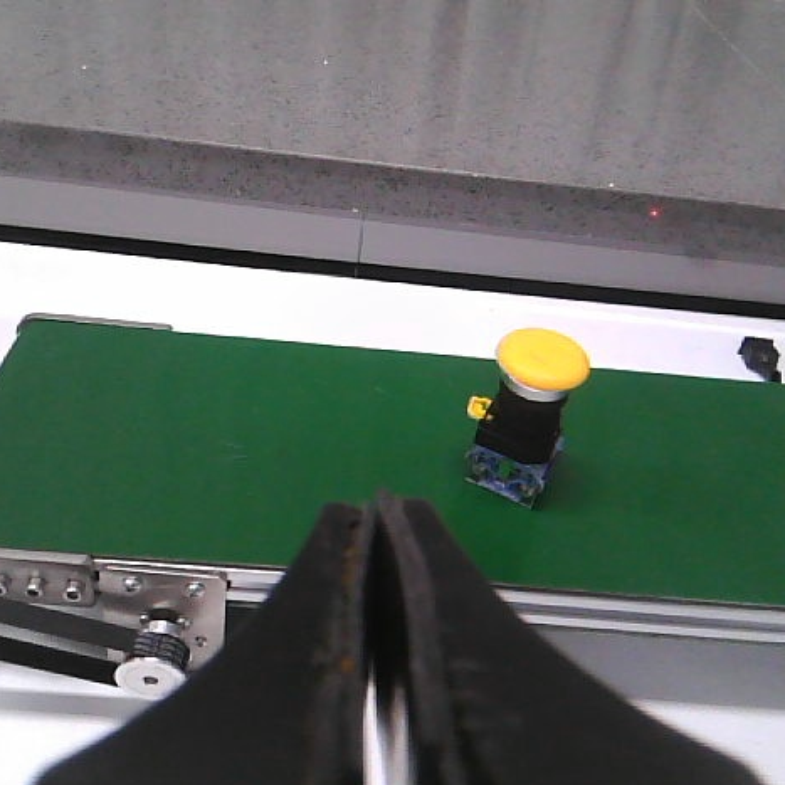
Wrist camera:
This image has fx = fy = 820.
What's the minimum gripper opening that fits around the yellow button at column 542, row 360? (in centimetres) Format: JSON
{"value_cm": 3.7}
